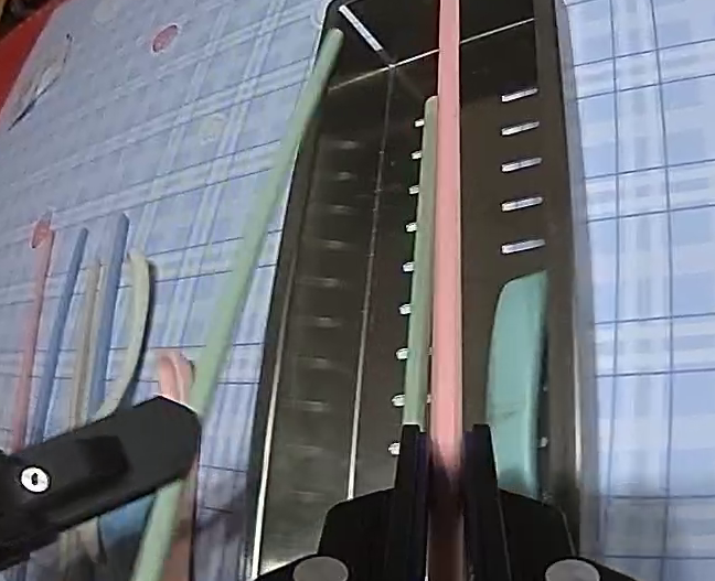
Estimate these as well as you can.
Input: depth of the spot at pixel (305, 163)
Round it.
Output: 23cm.
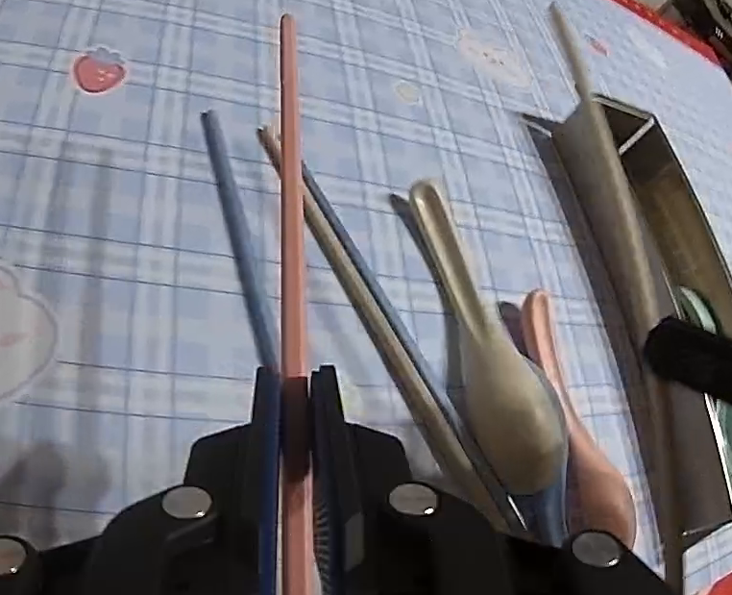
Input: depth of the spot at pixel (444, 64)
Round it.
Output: 36cm.
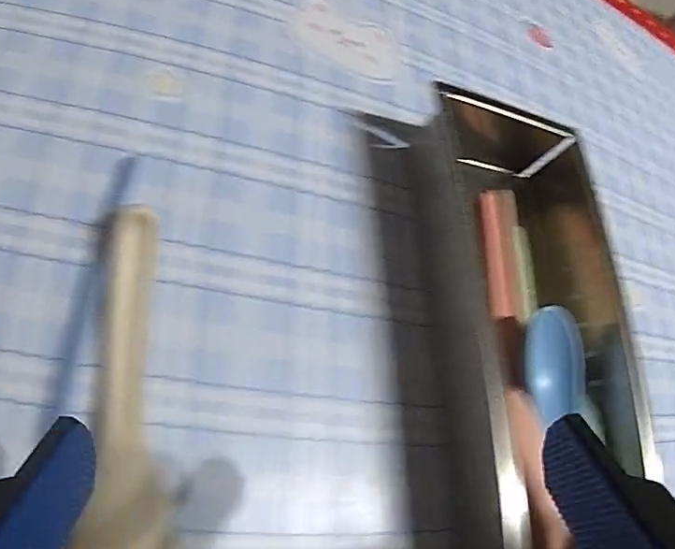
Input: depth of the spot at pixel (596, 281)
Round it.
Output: 26cm.
